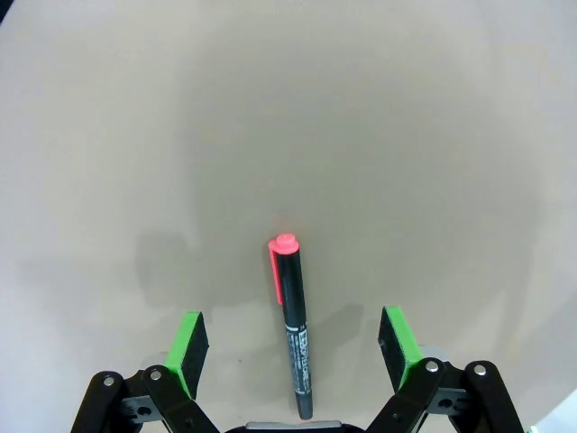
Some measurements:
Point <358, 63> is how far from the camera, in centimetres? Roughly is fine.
12 centimetres
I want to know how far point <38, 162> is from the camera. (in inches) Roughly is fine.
5 inches
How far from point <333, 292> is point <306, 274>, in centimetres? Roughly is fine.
2 centimetres
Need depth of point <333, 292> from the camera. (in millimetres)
159 millimetres
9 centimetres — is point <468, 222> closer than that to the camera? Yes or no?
no
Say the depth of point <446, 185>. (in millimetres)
139 millimetres
